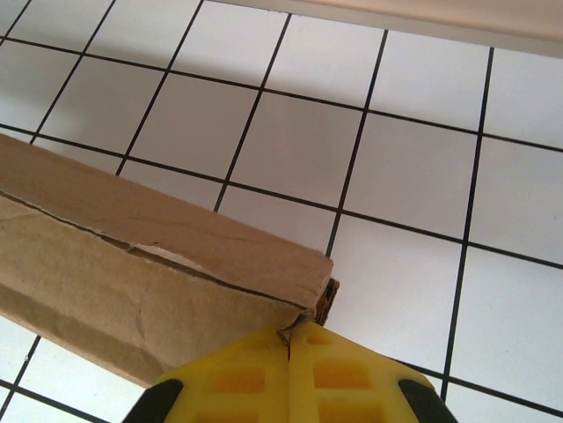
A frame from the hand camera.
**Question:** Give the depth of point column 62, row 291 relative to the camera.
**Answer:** 0.124 m

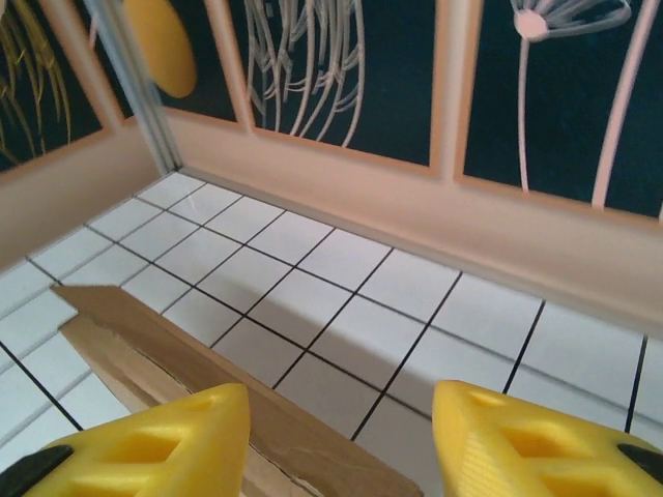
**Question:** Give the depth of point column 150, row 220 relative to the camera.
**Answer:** 0.698 m

